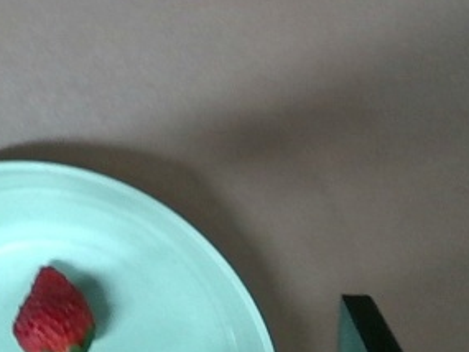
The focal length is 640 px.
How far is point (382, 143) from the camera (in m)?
0.26
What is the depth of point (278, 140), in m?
0.26
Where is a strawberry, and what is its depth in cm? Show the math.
Location: (53, 328)
Edges: (22, 304), (91, 339)
Size in pixels = sqrt((91 - 22)**2 + (339 - 304)**2) = 77 px
True size ~ 3.1 cm
Distance from the camera = focal length * true size / size in pixels = 640 * 3.1 / 77 = 25.8 cm
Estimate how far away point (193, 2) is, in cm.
25.8
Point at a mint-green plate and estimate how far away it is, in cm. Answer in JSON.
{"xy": [181, 336], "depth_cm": 26.5}
